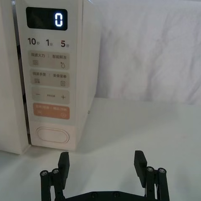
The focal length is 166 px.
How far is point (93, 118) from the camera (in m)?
0.415
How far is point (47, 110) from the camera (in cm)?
25.7
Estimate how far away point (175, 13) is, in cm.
49.2
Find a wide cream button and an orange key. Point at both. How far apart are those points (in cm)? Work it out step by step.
Wide cream button: pixel (52, 135), depth ~ 27.7 cm
Orange key: pixel (51, 110), depth ~ 25.6 cm
Offset across the image ~ 4.2 cm
Depth offset = 27.7 - 25.6 = 2.1 cm
Total distance = sqrt(offset across the image**2 + depth offset**2) = sqrt(4.2**2 + 2.1**2) = 4.7 cm
